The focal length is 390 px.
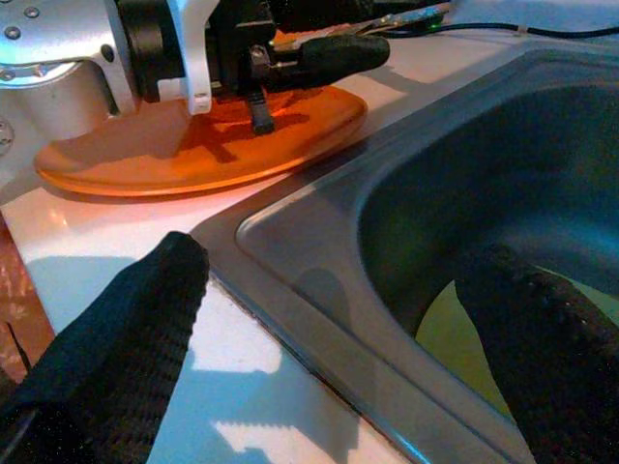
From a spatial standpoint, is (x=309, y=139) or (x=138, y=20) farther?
(x=309, y=139)

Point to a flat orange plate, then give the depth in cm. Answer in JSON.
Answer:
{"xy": [193, 151], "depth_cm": 27.3}

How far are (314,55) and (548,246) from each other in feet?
1.031

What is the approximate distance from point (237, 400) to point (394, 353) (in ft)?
0.196

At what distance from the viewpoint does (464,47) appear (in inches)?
17.50

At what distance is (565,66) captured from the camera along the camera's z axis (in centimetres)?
36.7

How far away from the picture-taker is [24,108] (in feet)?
0.564

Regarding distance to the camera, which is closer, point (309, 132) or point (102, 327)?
point (102, 327)

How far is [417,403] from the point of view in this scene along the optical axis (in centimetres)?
12.8

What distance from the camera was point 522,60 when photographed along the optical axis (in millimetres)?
388

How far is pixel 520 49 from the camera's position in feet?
1.366

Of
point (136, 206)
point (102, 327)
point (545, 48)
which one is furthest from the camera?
point (545, 48)

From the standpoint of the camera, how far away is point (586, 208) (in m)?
0.386

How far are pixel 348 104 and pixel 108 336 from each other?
10.72 inches

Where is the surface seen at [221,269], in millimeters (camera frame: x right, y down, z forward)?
(-43, 20, 188)

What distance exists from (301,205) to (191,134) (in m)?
0.120

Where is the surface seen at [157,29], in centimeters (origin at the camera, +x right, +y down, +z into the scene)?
(-7.0, -9.0, 17.5)

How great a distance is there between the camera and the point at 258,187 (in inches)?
9.51
